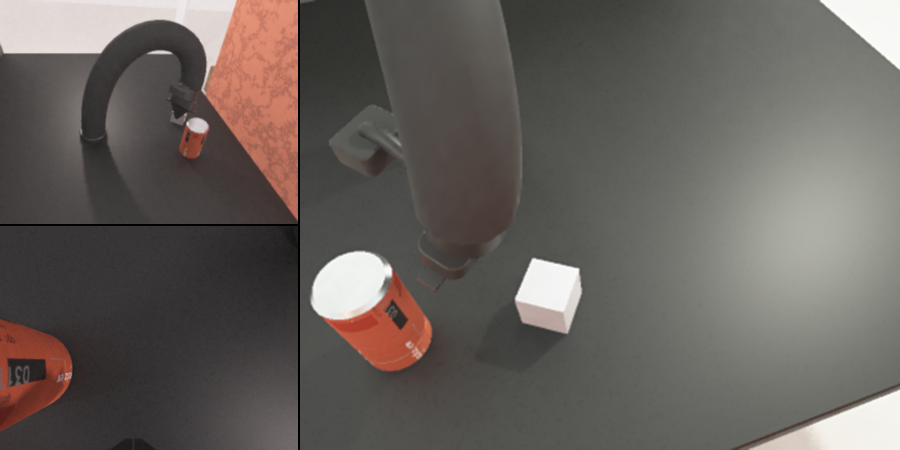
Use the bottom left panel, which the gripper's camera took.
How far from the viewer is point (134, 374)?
0.192 meters

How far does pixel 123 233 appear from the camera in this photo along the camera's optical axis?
206 mm

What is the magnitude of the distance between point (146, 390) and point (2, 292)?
0.524 feet

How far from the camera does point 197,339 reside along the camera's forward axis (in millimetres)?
202

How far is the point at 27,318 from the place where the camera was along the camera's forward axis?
18.8 cm

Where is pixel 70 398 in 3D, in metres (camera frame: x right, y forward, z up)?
(-0.070, 0.184, -0.054)

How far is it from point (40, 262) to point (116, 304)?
0.082 meters

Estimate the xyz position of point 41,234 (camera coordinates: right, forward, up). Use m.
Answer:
(-0.103, 0.198, 0.099)

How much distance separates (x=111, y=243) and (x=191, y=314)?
0.103 metres

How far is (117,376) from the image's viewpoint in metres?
0.191

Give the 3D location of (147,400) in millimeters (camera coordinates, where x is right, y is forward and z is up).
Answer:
(-2, 191, -56)

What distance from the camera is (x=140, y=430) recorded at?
187mm

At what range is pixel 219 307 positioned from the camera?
208mm

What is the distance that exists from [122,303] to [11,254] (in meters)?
0.114

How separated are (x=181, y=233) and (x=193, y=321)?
0.088m

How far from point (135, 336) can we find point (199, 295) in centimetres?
7.4

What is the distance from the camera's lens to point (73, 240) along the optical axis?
20.1cm

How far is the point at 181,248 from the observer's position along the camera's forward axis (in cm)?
21.1
